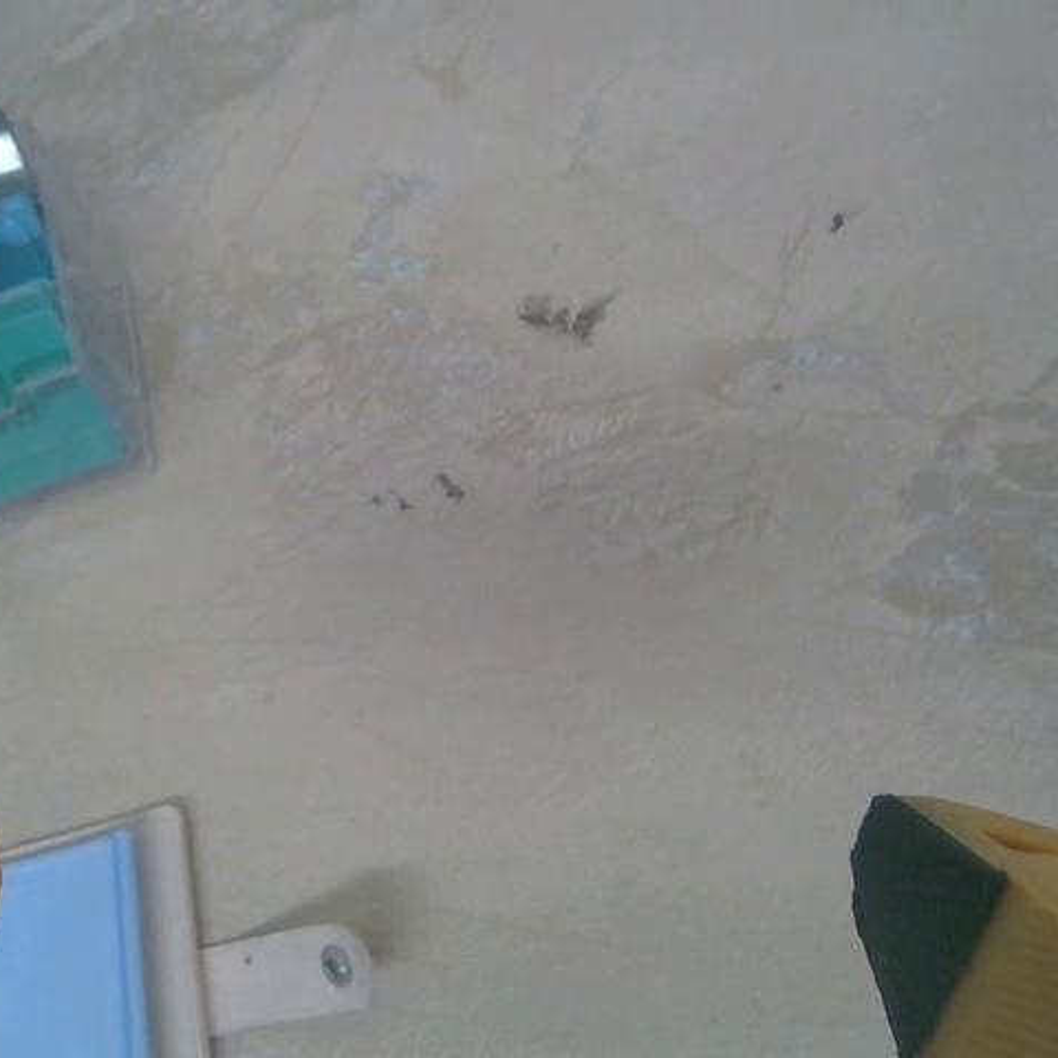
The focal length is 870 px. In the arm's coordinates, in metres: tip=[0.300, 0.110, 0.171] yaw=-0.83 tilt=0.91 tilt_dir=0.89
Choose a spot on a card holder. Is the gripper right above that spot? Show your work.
Card holder: pixel (51, 948)
Going straight down, the gripper lands at: (543, 889)
Offset right in the image ≈ -0.142 m
Offset up in the image ≈ -0.016 m
Image right, in the arm's axes = (cos(yaw), sin(yaw)) = (cos(-0.83), sin(-0.83)) = (0.675, -0.738)
Image up, in the arm's axes = (-sin(yaw), cos(yaw)) = (0.738, 0.675)
Move = offset right × image right + offset up × image up = -0.142 × (0.675, -0.738) + (-0.016) × (0.738, 0.675) = (-0.108, 0.094) m
New position = tip + move = (0.300, 0.110) + (-0.108, 0.094) = (0.192, 0.204) m
Length of the move = √((-0.108)² + 0.094²) = 0.143 m
Lined up (within 0.02 m)? 0.143 ≥ 0.02, so no
